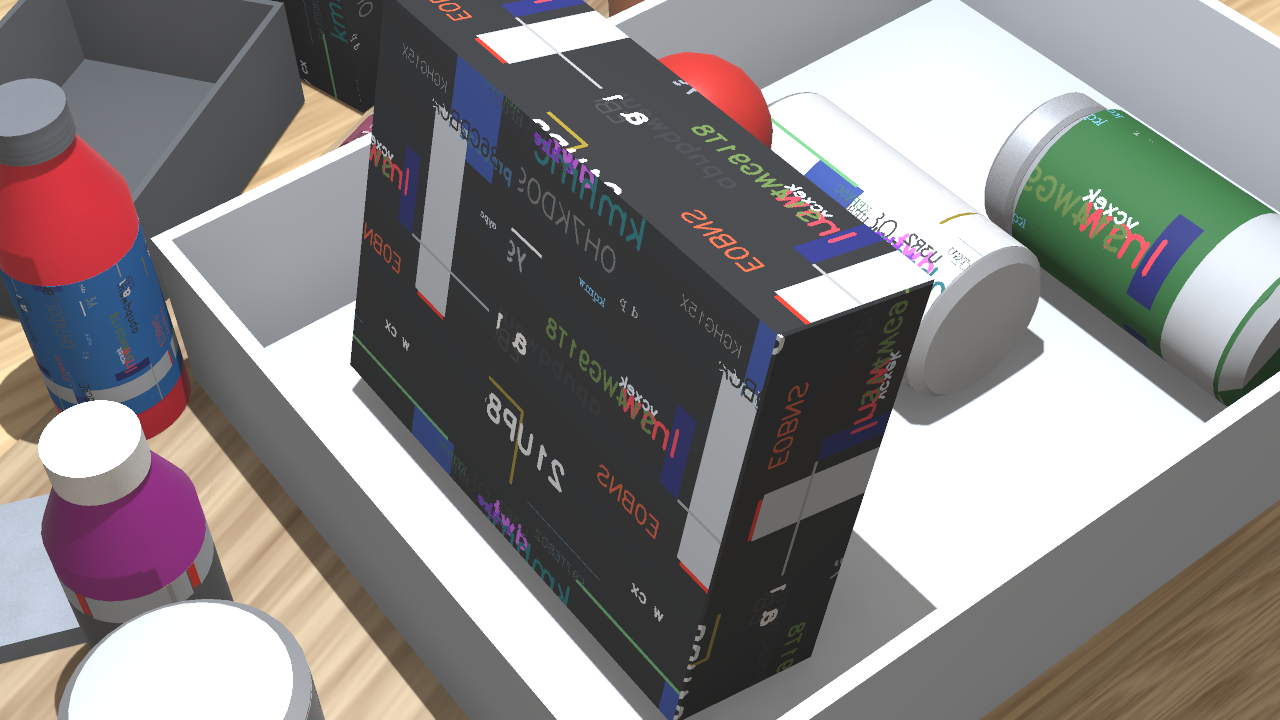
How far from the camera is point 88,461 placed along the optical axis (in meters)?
0.54

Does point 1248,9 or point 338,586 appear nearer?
point 338,586

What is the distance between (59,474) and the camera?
1.765 ft

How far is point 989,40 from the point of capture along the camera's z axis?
84.7cm

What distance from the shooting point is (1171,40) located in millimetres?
767

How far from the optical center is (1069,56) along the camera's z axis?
0.82 m

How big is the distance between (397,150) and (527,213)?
76mm

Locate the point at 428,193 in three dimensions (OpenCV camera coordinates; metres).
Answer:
(-0.071, -0.056, 0.620)

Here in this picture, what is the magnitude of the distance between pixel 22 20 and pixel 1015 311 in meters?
0.45

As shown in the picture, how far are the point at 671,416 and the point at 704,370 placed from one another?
2.5 centimetres

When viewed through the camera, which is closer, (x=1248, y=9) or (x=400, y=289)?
(x=400, y=289)

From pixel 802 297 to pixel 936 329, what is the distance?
0.523ft

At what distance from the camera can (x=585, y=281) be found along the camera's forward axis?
0.56 m

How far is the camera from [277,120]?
2.685ft

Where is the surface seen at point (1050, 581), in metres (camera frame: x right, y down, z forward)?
(0.127, 0.069, 0.575)

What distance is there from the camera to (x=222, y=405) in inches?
27.79

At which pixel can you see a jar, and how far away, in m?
[1146,239], 0.672 m

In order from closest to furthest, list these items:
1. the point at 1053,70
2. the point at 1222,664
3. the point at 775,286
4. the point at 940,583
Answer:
the point at 775,286, the point at 940,583, the point at 1053,70, the point at 1222,664
